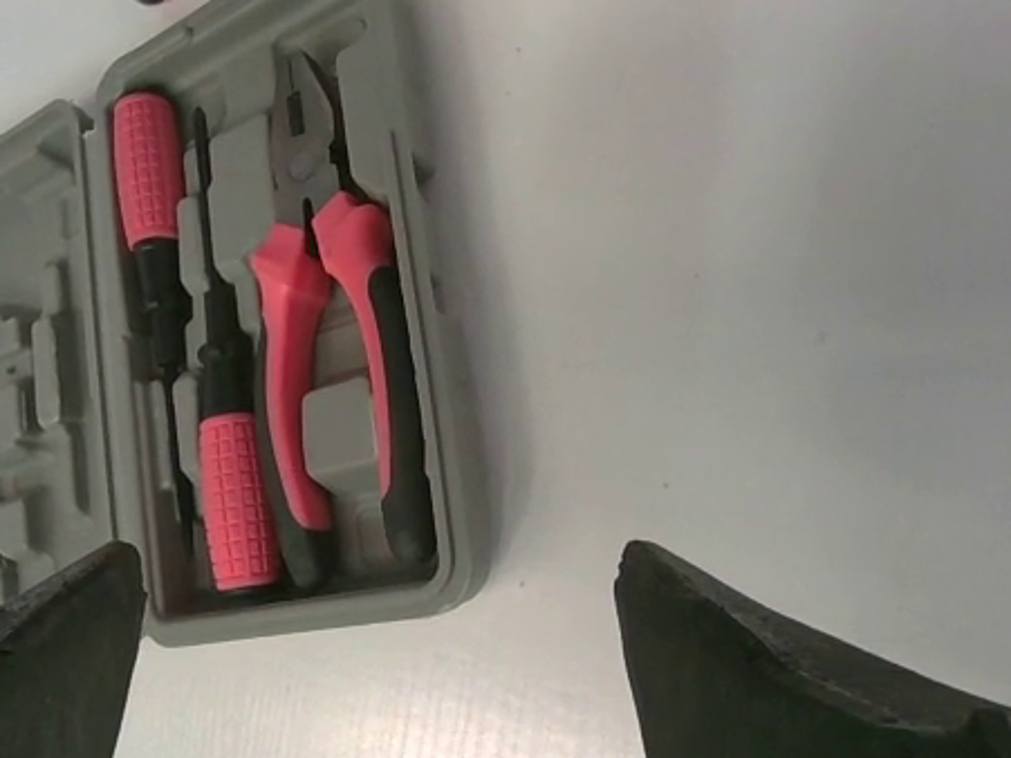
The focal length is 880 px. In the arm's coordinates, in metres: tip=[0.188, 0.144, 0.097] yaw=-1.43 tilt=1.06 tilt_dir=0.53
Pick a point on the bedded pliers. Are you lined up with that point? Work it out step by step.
Bedded pliers: at (292, 368)
Where the gripper would land, going straight down: (575, 535)
Gap right in the image ≈ -0.080 m
Gap up in the image ≈ 0.047 m
Image right, in the arm's axes = (cos(yaw), sin(yaw)) = (cos(-1.43), sin(-1.43)) = (0.140, -0.990)
Image up, in the arm's axes = (-sin(yaw), cos(yaw)) = (0.990, 0.140)
Move = gap right * image right + gap up * image up = -0.080 * (0.140, -0.990) + 0.047 * (0.990, 0.140) = (0.035, 0.086) m
New position = tip + move = (0.188, 0.144) + (0.035, 0.086) = (0.223, 0.230) m
Distance to move = sqrt(0.035^2 + 0.086^2) = 0.093 m
Lined up (within 0.02 m)? 0.093 >= 0.02, so no
